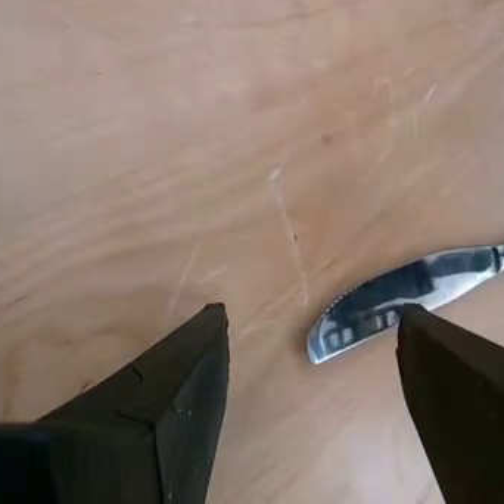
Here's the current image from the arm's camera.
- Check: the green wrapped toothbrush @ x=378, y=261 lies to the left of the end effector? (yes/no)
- Not in this picture
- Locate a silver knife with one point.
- x=439, y=282
